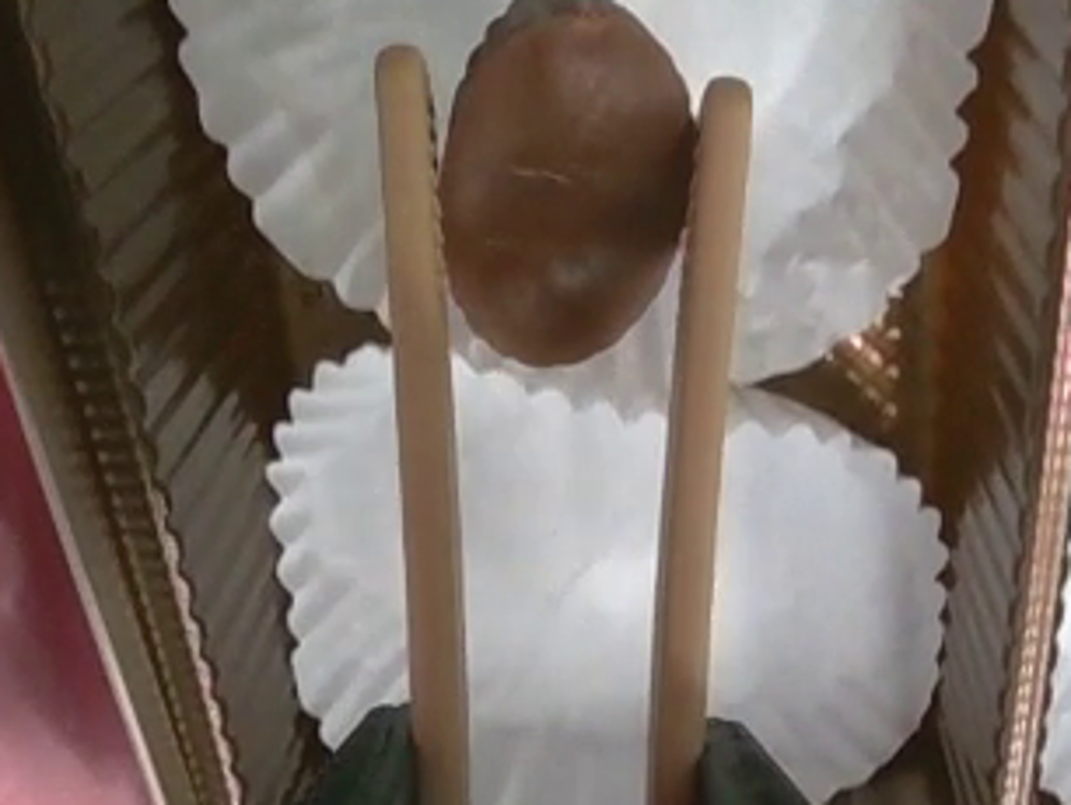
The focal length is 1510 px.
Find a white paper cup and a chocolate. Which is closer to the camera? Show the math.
White paper cup: at (827, 631), depth ≈ 20.4 cm
Chocolate: at (568, 152), depth ≈ 13.8 cm
Comparison: 13.8 < 20.4
Answer: chocolate
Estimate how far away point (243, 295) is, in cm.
18.1
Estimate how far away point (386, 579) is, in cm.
20.6
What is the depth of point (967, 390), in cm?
17.6
